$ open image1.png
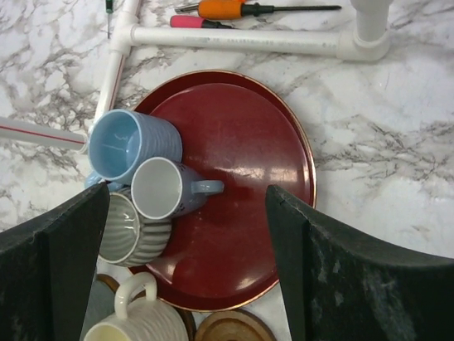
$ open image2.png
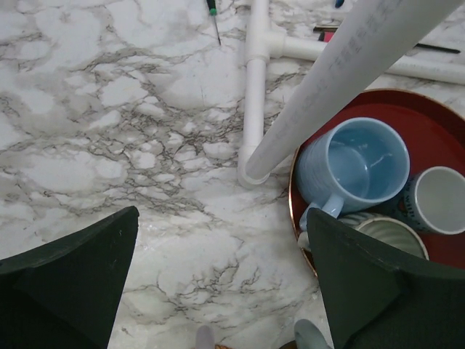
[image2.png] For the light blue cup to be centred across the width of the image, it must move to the left.
